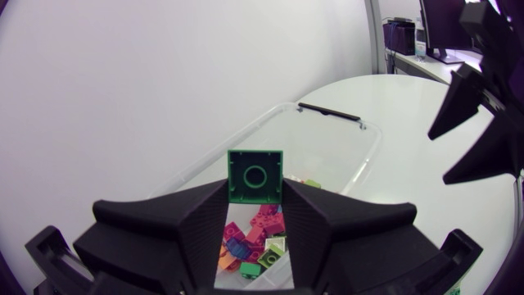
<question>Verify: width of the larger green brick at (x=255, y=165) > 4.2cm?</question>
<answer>Nope</answer>
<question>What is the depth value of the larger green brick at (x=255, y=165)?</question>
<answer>The camera is 10cm from the larger green brick at (x=255, y=165).</answer>
